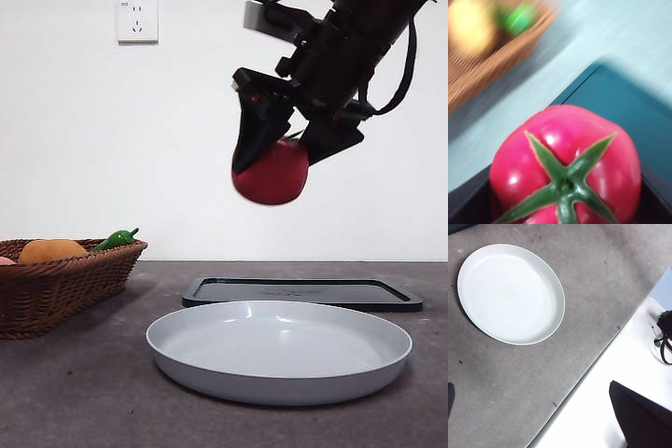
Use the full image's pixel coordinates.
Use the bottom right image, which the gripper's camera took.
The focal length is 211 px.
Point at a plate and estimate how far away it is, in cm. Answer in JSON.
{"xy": [555, 301], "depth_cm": 39.8}
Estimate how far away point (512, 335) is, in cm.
34.5
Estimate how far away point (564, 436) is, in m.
0.330
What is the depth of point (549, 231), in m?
0.461
